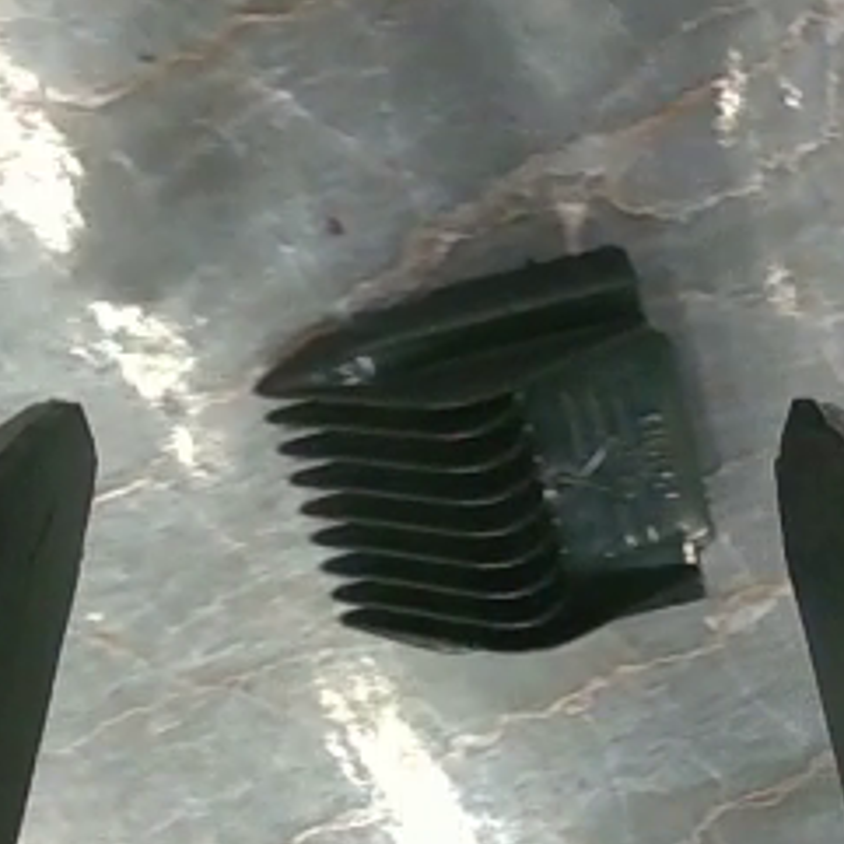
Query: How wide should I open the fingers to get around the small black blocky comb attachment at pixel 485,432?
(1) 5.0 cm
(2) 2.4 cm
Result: 1
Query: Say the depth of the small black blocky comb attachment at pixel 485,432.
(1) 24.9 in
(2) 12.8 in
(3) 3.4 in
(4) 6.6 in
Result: 4
